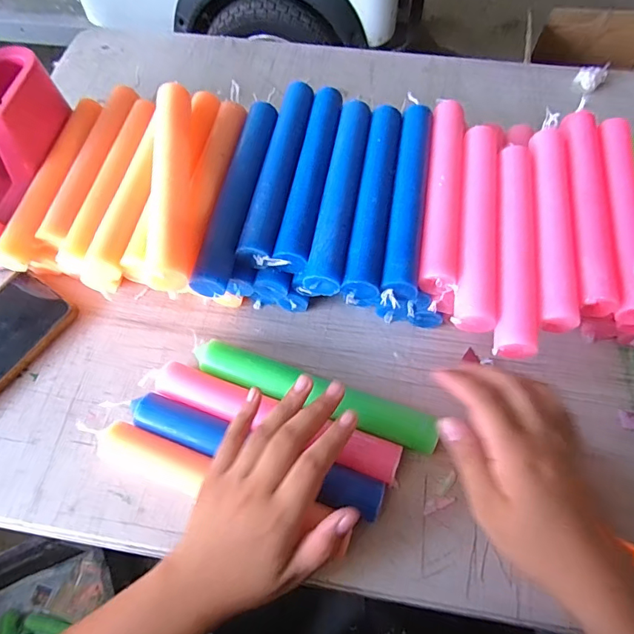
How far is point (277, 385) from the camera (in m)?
0.352
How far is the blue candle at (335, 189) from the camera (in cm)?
39.2
